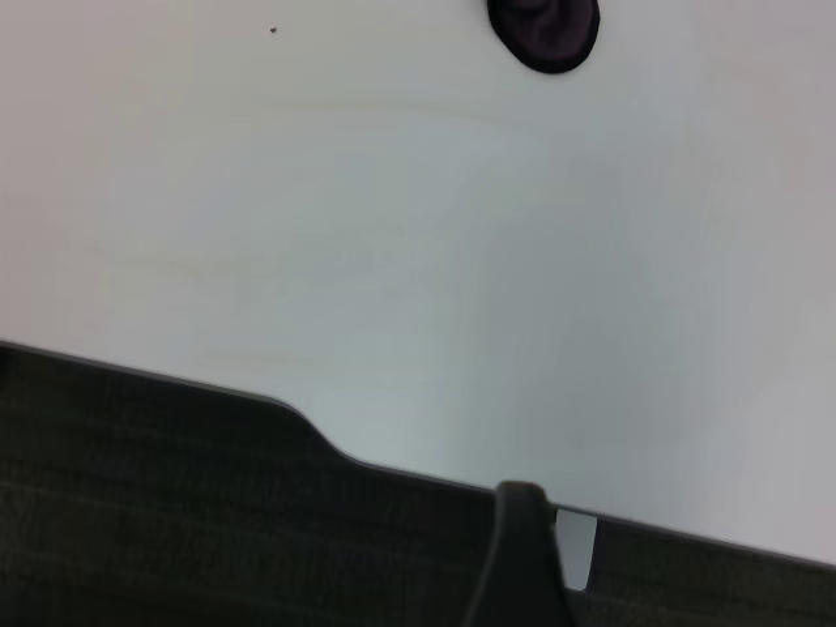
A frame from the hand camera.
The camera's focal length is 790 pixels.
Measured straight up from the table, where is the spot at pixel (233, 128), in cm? Its height is 0.0 cm.
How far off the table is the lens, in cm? It's 45.7 cm up.
